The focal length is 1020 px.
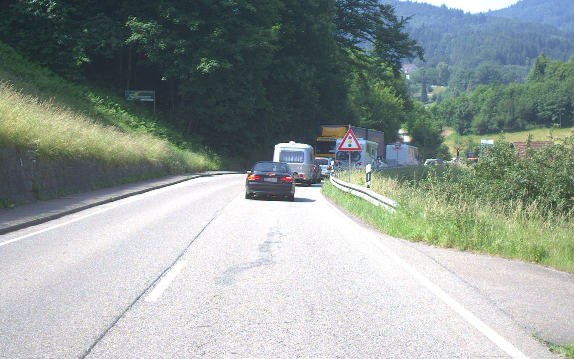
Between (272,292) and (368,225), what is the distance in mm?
11691

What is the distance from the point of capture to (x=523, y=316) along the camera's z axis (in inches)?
404

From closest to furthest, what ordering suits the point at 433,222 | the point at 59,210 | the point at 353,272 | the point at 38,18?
the point at 353,272
the point at 433,222
the point at 59,210
the point at 38,18

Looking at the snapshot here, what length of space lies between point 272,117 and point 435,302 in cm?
6625

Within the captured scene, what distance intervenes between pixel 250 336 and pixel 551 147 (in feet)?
71.4

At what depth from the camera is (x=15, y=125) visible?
26.0 metres

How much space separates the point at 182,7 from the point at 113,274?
5794 centimetres

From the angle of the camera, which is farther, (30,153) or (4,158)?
(30,153)

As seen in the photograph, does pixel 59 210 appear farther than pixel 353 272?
Yes

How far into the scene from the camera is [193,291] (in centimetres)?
1142

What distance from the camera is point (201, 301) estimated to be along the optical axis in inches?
420

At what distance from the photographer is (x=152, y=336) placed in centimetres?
852

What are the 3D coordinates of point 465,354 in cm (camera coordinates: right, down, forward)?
(141, 139, 805)

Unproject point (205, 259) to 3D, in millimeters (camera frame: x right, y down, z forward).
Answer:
(-1165, 1206, 14918)

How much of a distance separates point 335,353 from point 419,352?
0.69 metres

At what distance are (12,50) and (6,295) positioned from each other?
5929 cm

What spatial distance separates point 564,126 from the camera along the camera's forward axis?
29125mm

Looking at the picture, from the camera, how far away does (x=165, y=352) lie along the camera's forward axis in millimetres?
7949

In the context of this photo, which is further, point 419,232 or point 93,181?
point 93,181

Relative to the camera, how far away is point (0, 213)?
75.5 feet

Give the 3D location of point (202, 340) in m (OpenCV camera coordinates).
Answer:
(-0.68, 1.35, 8.47)

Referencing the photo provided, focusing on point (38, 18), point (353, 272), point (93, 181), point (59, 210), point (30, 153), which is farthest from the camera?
point (38, 18)

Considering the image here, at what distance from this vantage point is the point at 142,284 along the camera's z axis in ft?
39.0
